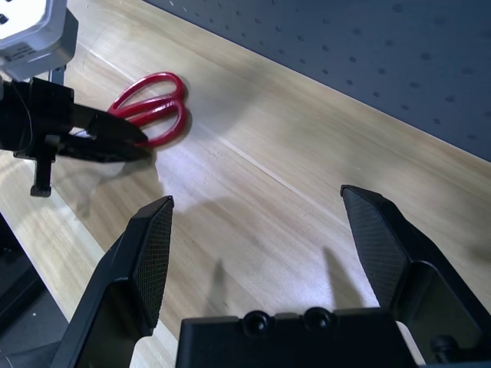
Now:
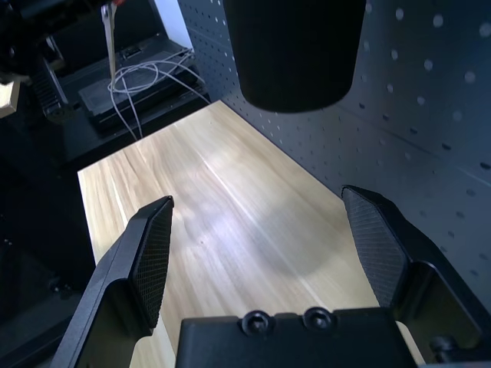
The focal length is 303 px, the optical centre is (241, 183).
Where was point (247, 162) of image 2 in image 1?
[139, 39]
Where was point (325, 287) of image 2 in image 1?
[246, 139]
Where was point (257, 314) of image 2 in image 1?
on the gripper
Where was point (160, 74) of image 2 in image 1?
out of view
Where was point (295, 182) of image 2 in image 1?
[197, 46]
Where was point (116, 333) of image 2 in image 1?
on the gripper
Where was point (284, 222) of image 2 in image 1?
[192, 89]
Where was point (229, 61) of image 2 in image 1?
out of view
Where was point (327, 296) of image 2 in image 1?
[250, 146]
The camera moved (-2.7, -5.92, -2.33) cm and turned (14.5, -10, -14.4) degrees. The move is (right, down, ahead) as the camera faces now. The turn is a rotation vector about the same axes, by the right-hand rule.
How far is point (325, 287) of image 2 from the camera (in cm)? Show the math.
Match in image 1: (246, 139)
Lens distortion: small
With the camera's turn undone = (246, 139) rotated by (-14.5, 10, 14.4) degrees = (301, 225)
Parallax in y = 225 - 287 = -62 px
Pixels from centre = 225 - 183 = 42 px
Depth = (focal length * move down - pixels from centre * move ahead) / parallax = (303 * (-5.92) - 42 * (-2.33)) / (-62) = (-1793.76 - (-97.86)) / (-62) = -1695.9 / (-62) = 27.4 cm
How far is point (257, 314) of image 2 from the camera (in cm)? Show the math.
Match in image 1: it moves with the camera, so can't triangulate
Depth by eye: about 6.3 cm
